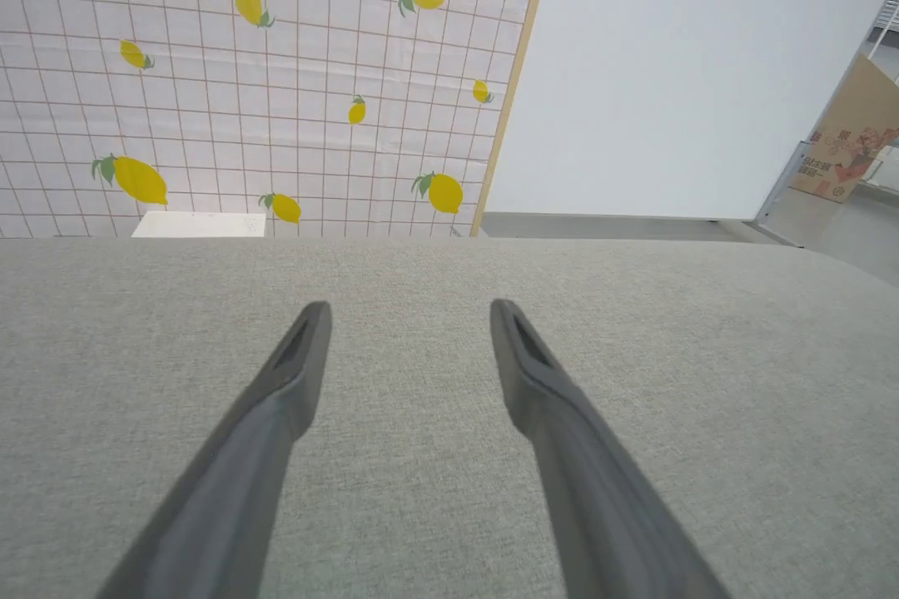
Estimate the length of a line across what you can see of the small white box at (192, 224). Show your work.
True size ≈ 21.7 cm
Endpoints: (137, 224), (265, 224)
Apparent size = 265 - 137 = 128 px
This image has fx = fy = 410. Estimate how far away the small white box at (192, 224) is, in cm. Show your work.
Depth = focal length * true size / apparent size = 410 * 21.7 / 128 = 69.5 cm
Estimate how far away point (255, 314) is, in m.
0.24
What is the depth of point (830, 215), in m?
1.75
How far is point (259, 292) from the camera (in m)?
0.26
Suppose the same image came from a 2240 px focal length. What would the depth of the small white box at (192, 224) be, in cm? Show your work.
Depth = focal length * true size / apparent size = 2240 * 21.7 / 128 = 379.8 cm
